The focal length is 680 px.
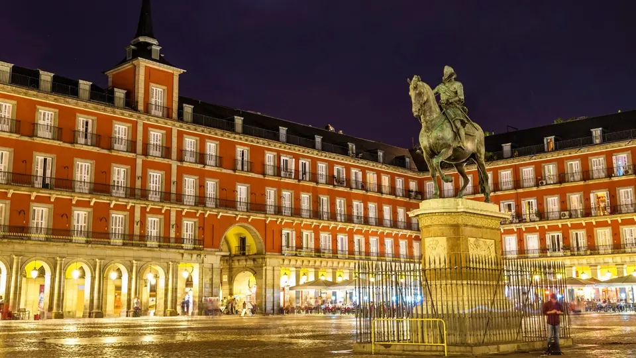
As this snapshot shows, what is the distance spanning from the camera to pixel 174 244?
4612 cm

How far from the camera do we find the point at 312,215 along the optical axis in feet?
184

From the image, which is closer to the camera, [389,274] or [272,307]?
[389,274]

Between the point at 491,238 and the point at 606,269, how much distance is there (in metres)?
45.7

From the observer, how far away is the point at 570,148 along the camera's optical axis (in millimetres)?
57531

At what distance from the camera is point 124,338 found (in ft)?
62.1

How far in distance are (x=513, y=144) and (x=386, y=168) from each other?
11914 millimetres

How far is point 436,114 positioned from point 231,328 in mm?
14261

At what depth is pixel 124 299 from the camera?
43406 mm

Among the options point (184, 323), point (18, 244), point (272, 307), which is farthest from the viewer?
point (272, 307)

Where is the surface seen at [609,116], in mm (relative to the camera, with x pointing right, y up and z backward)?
(25277, 5423, -59281)

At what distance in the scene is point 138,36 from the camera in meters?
48.8

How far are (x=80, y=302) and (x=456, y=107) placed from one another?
36.9m

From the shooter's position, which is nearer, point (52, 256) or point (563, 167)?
point (52, 256)

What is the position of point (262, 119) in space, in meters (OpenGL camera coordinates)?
(-4.64, 4.98, -57.44)

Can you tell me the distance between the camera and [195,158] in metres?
48.7

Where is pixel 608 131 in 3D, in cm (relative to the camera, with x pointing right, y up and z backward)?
(2439, 398, -5747)

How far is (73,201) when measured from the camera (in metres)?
41.8

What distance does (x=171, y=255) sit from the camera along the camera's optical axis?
45750mm

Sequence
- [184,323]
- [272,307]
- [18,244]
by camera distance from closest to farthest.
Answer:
[184,323] < [18,244] < [272,307]

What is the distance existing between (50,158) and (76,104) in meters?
3.81

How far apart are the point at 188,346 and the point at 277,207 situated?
37.8 metres
